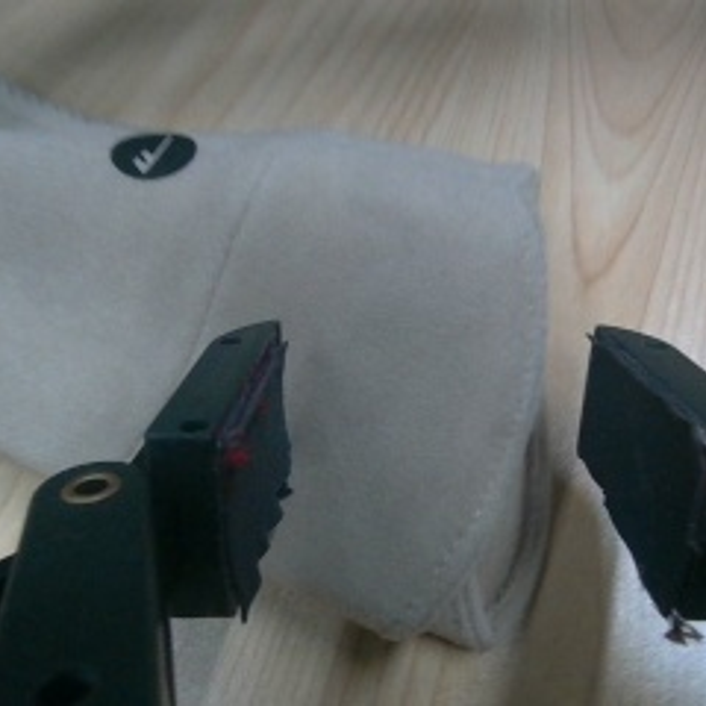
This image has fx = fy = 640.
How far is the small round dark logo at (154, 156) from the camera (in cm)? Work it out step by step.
Actual size ≈ 1.8 cm
Opposite edges: (113, 160), (192, 153)
Apparent size = √((192 - 113)² + (160 - 153)²) = 79 px
Distance from the camera = focal length × actual size / apparent size = 640 × 1.8 / 79 = 14.6 cm
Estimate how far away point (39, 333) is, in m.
0.12
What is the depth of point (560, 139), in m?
0.15
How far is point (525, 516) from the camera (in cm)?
11.0
